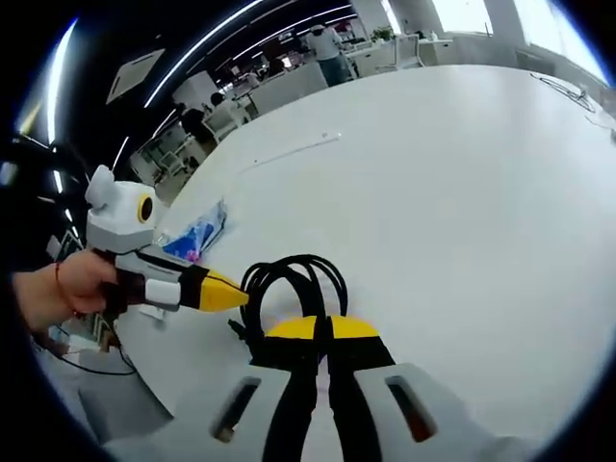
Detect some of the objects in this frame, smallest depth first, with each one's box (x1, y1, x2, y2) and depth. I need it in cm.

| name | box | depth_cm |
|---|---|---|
| coiled black cable | [229, 254, 348, 351] | 18.7 |
| blue plastic package | [162, 200, 227, 263] | 32.4 |
| white office chair | [204, 103, 250, 143] | 240.3 |
| white office chair | [159, 151, 184, 176] | 357.9 |

